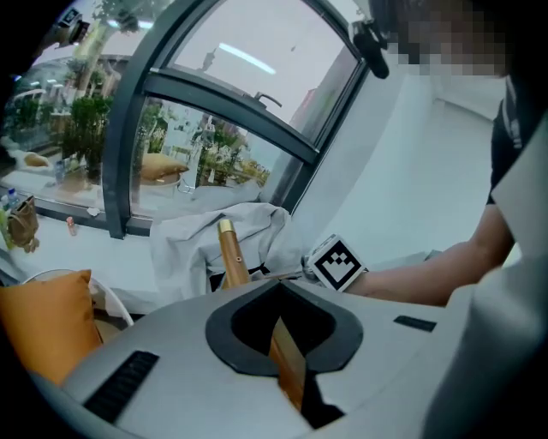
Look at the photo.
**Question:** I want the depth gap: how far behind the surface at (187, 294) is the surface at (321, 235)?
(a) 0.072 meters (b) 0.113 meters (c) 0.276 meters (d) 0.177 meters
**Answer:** c

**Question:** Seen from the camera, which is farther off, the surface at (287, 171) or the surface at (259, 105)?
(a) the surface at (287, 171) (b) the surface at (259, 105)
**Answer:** a

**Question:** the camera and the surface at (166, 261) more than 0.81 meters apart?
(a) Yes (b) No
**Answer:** b

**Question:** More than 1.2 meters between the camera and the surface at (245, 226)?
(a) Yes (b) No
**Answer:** b

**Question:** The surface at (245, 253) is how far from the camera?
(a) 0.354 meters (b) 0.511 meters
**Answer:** b

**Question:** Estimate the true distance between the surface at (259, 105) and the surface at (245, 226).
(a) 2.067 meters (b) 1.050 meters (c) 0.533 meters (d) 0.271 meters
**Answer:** c

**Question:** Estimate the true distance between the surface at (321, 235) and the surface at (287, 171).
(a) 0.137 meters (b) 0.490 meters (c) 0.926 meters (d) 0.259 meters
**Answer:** b

